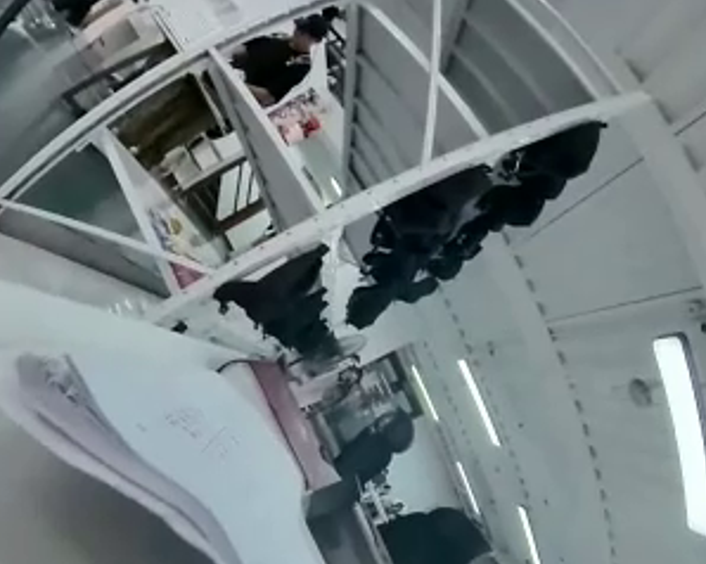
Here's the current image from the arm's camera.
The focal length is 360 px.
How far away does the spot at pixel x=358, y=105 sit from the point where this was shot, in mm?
Close to 1384 millimetres.
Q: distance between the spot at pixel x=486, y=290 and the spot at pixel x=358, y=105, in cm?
That's roughly 308 centimetres.
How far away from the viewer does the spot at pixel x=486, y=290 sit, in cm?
Approximately 403 centimetres.
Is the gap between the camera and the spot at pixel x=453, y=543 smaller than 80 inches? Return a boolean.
true
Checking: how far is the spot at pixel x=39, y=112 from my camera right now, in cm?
I'd say 131 centimetres.
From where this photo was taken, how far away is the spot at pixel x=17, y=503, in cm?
Depth: 6 centimetres.
